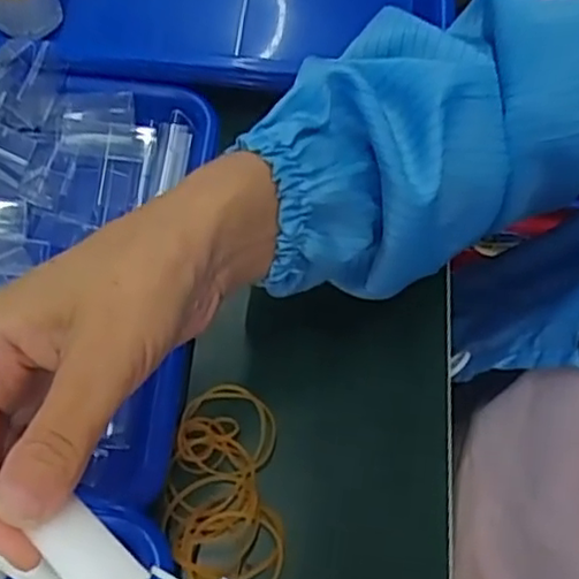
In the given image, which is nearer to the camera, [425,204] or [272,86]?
[425,204]

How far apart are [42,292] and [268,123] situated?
0.114 metres

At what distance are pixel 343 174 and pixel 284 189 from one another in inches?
1.09

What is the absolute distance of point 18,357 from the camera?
0.739 ft

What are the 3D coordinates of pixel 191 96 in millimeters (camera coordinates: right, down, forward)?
(-57, -109, 422)

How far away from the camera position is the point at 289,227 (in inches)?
11.04

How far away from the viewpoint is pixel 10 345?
0.726 feet

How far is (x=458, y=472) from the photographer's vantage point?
38.1 cm

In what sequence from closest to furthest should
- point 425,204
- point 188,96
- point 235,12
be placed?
point 425,204
point 188,96
point 235,12

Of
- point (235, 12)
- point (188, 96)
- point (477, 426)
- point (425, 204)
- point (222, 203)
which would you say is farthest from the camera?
point (235, 12)

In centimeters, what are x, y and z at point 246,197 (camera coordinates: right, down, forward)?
(-1.6, -3.2, 26.4)

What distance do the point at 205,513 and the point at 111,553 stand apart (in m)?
0.123

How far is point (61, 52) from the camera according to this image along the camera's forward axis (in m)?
0.419

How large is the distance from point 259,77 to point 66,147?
0.380ft

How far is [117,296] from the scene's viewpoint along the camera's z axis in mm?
222

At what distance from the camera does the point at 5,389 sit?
22.3 centimetres

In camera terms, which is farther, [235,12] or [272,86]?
[235,12]

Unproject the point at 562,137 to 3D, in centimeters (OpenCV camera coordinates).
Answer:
(10.6, -5.9, 31.1)

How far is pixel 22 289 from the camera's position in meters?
0.223

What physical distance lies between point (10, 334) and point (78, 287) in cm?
2.6

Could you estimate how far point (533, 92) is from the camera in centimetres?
31.3

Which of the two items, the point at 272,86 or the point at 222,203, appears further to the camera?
the point at 272,86

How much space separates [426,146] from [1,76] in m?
0.249
